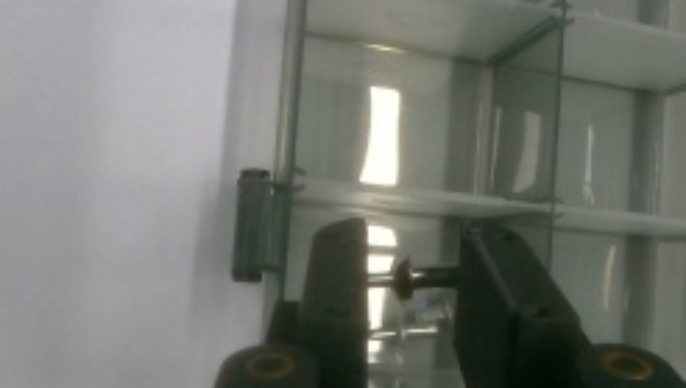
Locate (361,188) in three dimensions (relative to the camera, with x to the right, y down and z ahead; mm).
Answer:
(4, -1, 130)

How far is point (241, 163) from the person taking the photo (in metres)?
0.164

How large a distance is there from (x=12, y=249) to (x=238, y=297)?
5.7 cm

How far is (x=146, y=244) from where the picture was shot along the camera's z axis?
0.158m

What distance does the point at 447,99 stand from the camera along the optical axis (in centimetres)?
17.8

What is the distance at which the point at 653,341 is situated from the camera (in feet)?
0.616

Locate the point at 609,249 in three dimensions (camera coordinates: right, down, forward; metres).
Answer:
(0.083, 0.018, 0.186)

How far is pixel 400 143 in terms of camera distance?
0.572ft

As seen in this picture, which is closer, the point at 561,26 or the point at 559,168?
the point at 561,26

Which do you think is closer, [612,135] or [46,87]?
[46,87]

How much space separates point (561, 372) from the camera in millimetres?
67

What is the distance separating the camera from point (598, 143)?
189 millimetres

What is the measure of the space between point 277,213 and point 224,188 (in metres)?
0.035

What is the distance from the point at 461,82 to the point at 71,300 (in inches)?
4.81

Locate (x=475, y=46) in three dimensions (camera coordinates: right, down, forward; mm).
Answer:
(37, -40, 168)

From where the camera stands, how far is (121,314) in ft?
0.508

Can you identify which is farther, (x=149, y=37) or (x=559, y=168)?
(x=559, y=168)

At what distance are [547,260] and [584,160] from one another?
6.1 centimetres

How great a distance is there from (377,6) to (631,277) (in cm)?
11.6

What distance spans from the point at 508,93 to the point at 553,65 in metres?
0.023

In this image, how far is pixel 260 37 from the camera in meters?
0.168

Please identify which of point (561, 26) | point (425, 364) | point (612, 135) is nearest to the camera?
point (561, 26)

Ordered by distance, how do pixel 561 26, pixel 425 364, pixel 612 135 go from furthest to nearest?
pixel 612 135, pixel 425 364, pixel 561 26
